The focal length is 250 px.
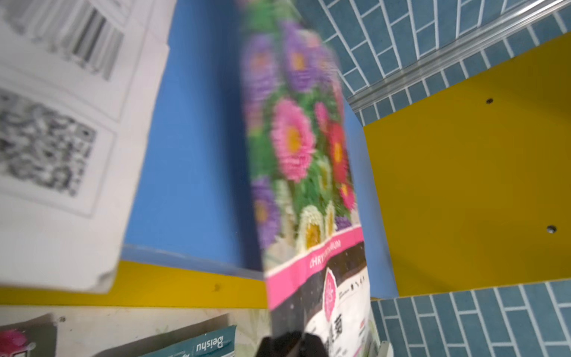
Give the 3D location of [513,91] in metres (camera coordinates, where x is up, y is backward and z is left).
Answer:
(0.080, -0.250, -0.226)

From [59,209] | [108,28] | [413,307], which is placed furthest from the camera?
[413,307]

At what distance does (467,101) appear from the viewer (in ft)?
0.891

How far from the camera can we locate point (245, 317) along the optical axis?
256 mm

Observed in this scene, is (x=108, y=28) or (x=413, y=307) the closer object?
(x=108, y=28)

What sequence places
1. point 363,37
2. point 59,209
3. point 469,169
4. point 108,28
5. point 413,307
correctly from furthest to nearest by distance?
point 413,307 → point 363,37 → point 469,169 → point 108,28 → point 59,209

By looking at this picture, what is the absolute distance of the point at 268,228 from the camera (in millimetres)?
76

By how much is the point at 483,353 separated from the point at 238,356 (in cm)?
57.1

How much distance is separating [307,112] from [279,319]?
7.6 centimetres

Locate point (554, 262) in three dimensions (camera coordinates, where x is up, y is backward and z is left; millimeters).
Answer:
(-63, -191, -215)

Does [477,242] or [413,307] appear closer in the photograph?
[477,242]

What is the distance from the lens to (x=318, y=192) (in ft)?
0.349

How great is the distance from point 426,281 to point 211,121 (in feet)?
0.810

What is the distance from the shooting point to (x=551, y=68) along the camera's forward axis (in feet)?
0.786

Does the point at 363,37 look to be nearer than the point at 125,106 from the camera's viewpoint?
No

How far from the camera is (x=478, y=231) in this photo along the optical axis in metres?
0.225

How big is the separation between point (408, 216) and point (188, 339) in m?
0.238

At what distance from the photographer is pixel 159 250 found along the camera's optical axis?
0.060 m

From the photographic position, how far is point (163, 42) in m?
0.080

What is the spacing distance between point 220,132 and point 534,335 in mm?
706

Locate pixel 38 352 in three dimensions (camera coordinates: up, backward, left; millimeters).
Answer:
(-88, -132, 134)

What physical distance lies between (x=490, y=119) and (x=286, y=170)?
26.8 centimetres

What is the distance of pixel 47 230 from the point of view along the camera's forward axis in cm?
4.4
